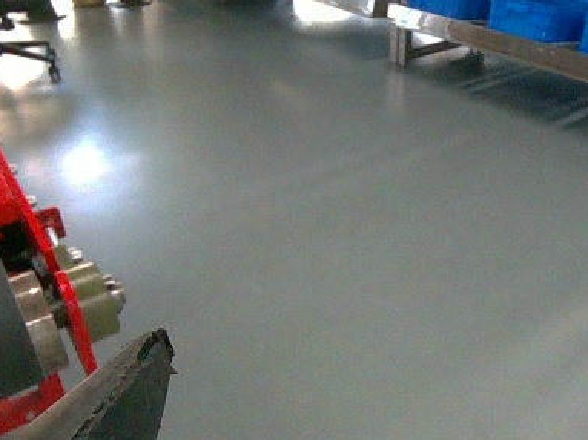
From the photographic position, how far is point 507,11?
251.6 centimetres

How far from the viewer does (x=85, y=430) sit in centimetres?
7.8

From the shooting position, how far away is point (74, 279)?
1.710ft

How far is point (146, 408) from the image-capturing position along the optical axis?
0.093 m

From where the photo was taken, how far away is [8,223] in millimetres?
591

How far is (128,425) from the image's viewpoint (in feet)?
0.282
